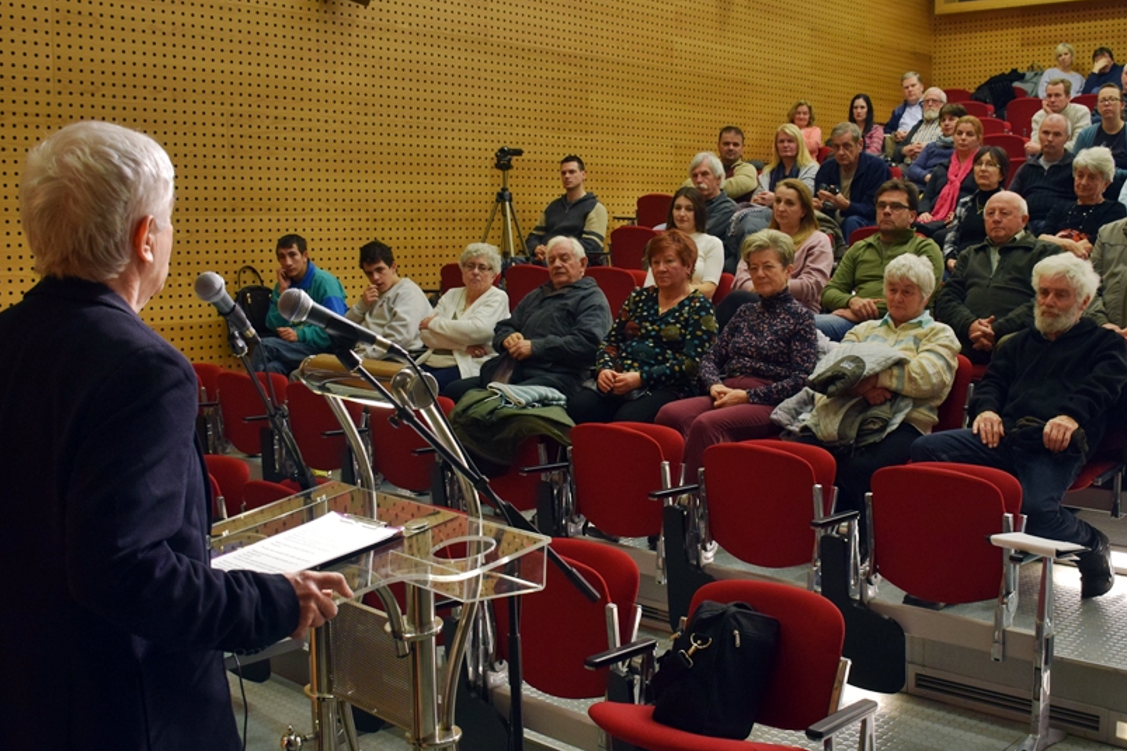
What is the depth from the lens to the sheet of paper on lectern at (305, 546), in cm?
158.9
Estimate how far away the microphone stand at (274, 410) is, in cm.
228.5
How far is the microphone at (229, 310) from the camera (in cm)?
182.8
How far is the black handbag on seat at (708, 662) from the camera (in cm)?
223.6
